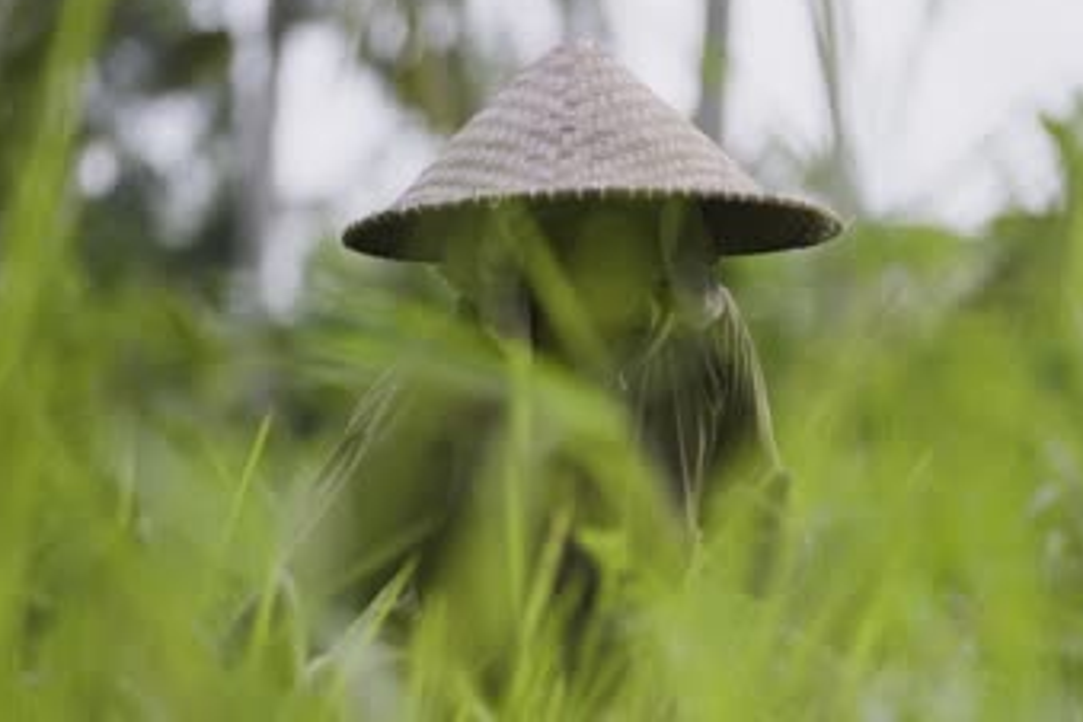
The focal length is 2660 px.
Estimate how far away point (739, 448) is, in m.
2.596
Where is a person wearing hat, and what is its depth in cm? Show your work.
Position in the image: (583, 298)
Opposite edges: (455, 605), (666, 107)
Size in pixels = √((666 − 455)² + (605 − 107)²) = 541 px
True size ≈ 47.4 cm
Distance from the camera = focal length × true size / size in pixels = 2660 × 47.4 / 541 = 233.1 cm
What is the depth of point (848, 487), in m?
1.712
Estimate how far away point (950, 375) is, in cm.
164.2
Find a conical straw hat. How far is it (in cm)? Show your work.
Position in the image: (586, 164)
Opposite edges: (356, 222), (835, 222)
Size in pixels = 835 − 356 = 479 px
True size ≈ 41.4 cm
Distance from the camera = focal length × true size / size in pixels = 2660 × 41.4 / 479 = 229.9 cm
